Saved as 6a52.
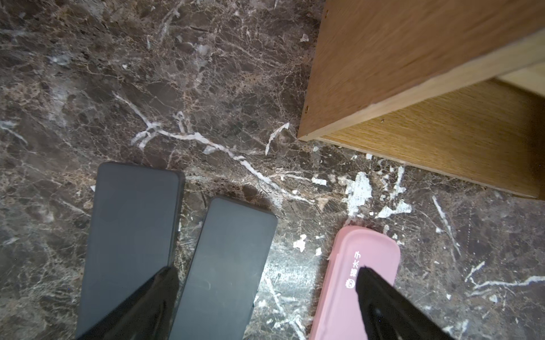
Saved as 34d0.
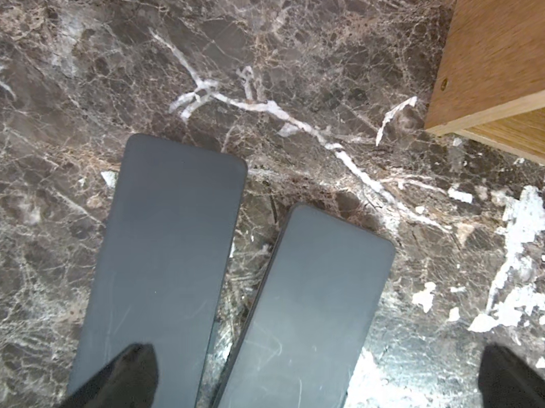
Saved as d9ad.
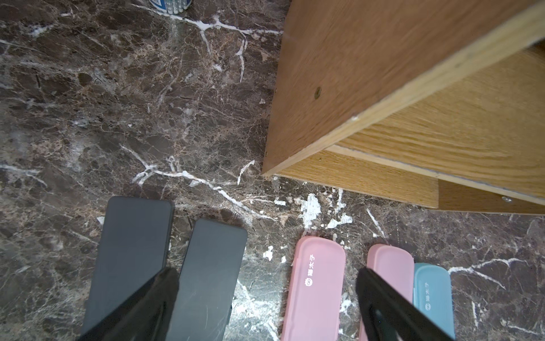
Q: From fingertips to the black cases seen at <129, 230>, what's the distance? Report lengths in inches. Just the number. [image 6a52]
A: 5.4
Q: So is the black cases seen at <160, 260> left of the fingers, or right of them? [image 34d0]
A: left
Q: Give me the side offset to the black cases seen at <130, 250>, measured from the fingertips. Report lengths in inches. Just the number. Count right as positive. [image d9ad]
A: -6.0
